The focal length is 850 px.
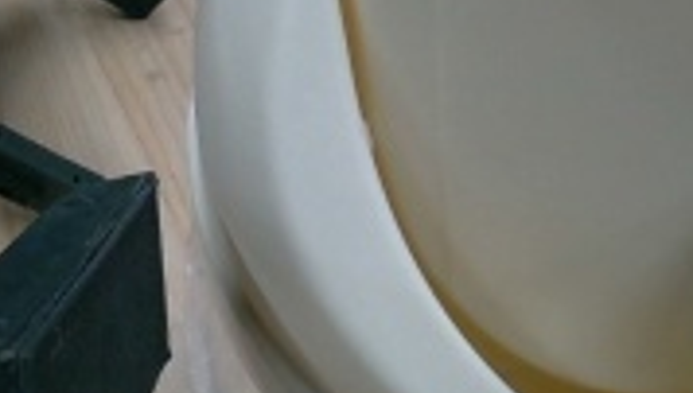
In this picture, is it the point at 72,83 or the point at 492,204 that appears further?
the point at 72,83

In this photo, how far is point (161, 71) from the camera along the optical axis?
326 mm

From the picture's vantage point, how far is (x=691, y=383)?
103mm

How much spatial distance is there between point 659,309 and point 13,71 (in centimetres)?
29.6

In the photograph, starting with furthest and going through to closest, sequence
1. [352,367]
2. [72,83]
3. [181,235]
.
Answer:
[72,83] > [181,235] > [352,367]

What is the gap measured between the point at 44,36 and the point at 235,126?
27.9 cm

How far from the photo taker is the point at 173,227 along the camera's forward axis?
0.931 feet

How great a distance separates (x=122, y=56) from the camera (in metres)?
0.332

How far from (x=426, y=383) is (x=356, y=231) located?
1.7 cm

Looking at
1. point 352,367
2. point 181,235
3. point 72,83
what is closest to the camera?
point 352,367

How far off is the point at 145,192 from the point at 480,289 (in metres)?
0.040

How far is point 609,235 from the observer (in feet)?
0.323

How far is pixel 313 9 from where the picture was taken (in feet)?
0.271

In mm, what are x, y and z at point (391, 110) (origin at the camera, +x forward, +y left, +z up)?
(86, -5, 9)

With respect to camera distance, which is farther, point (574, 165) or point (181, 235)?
point (181, 235)

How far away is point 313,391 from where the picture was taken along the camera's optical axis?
0.101 metres

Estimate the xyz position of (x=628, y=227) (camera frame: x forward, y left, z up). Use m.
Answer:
(0.098, -0.033, -0.004)

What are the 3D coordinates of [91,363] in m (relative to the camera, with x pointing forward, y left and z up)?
(0.079, 0.023, -0.015)

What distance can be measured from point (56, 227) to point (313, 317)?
28 millimetres

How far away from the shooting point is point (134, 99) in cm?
31.8

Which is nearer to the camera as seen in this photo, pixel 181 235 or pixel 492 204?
pixel 492 204

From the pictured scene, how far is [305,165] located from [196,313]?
7.38 inches

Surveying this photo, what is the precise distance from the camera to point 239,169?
3.59 inches
